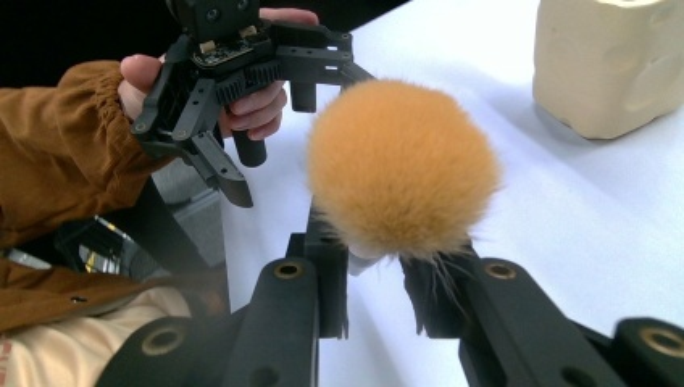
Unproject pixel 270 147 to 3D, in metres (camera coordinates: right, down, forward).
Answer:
(-0.081, -0.051, 0.398)

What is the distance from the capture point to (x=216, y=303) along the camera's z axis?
40.1 centimetres

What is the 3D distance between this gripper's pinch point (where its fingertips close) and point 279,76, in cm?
15.1

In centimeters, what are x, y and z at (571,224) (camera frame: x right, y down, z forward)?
(15.3, 2.1, 23.1)

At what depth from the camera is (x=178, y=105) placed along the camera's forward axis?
0.203 metres

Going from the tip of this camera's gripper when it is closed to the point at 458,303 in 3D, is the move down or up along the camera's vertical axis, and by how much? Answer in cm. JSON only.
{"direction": "down", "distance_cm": 1.7}

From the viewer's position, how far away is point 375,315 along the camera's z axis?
24.1cm

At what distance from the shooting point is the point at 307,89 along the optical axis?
0.783 ft

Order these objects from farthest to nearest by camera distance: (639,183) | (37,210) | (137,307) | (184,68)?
(137,307)
(37,210)
(639,183)
(184,68)

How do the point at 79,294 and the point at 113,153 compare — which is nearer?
the point at 113,153

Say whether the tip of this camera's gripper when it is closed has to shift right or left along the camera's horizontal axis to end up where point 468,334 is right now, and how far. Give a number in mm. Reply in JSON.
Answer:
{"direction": "right", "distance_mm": 17}

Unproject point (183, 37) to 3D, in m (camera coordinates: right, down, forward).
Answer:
(-0.099, -0.097, 0.218)

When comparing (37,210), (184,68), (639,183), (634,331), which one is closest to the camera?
(634,331)

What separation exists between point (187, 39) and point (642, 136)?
318mm

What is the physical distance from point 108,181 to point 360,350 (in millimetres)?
268

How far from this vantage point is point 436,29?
42.7cm

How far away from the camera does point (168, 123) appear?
0.634 ft

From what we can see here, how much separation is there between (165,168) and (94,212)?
1548mm

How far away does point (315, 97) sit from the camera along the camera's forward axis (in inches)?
9.64

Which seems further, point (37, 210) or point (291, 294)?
point (37, 210)

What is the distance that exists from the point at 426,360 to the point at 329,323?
0.162 meters

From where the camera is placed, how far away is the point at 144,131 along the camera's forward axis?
17.5 centimetres

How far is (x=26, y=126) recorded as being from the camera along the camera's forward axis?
31.5 cm

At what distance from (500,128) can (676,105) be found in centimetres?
11.2

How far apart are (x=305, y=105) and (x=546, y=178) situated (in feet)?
0.606

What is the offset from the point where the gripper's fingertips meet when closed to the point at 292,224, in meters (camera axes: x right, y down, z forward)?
(-0.052, 0.022, 0.204)
